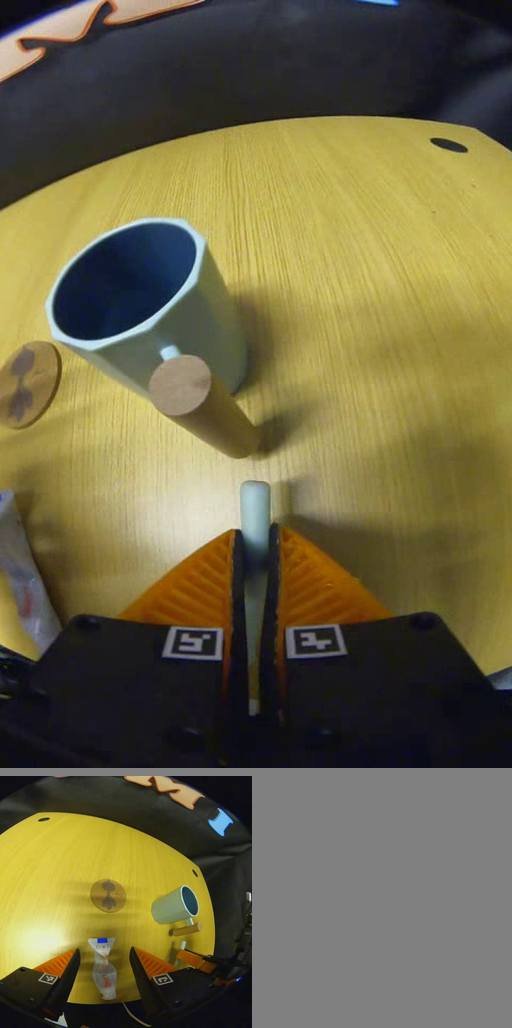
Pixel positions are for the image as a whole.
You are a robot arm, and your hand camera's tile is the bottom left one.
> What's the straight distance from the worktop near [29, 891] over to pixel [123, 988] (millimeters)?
315 mm
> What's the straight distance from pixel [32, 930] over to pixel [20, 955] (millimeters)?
69 mm
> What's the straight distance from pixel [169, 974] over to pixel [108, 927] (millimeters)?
162 mm
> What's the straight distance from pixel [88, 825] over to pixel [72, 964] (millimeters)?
466 mm
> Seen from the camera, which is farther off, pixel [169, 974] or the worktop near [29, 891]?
The worktop near [29, 891]
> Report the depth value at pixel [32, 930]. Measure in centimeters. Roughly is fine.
15 cm
